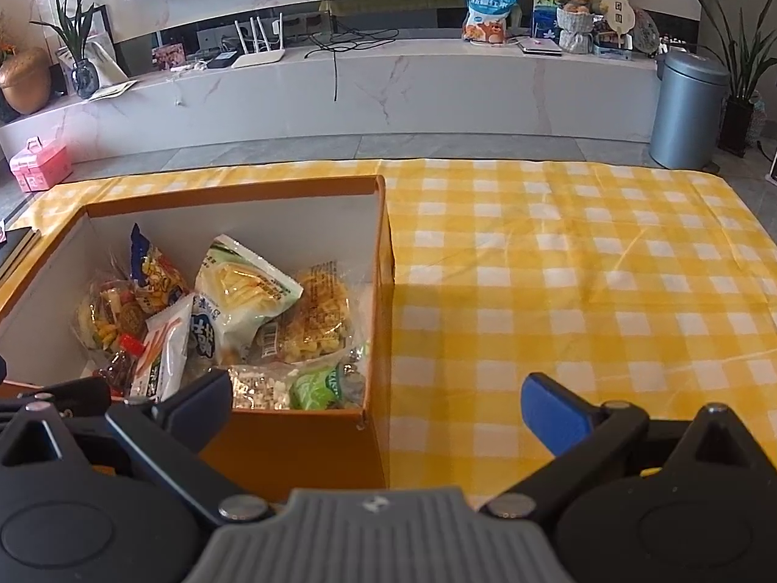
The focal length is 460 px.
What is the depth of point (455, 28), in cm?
156.5
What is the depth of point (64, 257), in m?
0.34
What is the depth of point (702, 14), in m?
1.28
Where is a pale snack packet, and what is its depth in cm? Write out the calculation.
Position in the image: (241, 292)
Endpoints: (198, 353), (264, 259)
Span in the image = √((264 − 198)² + (353 − 259)²) = 115 px
Actual span ≈ 9.1 cm
Distance from the camera = focal length × actual span / span in the image = 460 × 9.1 / 115 = 36.4 cm
